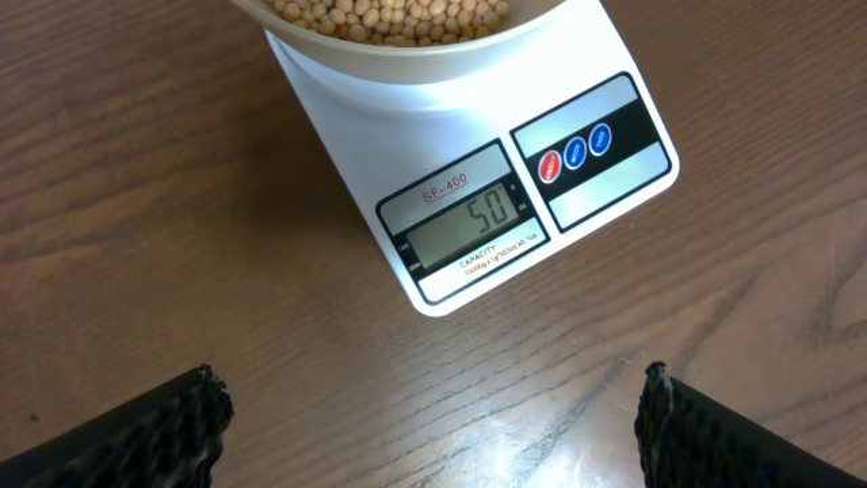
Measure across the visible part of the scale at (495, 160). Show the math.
Physical size ≈ 15.3 cm
Edges: (345, 181), (616, 32)
Size in the image = √((616 - 345)² + (181 - 32)²) = 309 px
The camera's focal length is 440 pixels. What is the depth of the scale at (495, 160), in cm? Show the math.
Depth = focal length × physical size / size in the image = 440 × 15.3 / 309 = 21.8 cm
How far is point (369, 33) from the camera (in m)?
0.184
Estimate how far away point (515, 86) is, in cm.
21.3
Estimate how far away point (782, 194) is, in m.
0.232
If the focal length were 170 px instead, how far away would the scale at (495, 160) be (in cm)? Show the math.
Depth = focal length × physical size / size in the image = 170 × 15.3 / 309 = 8.4 cm
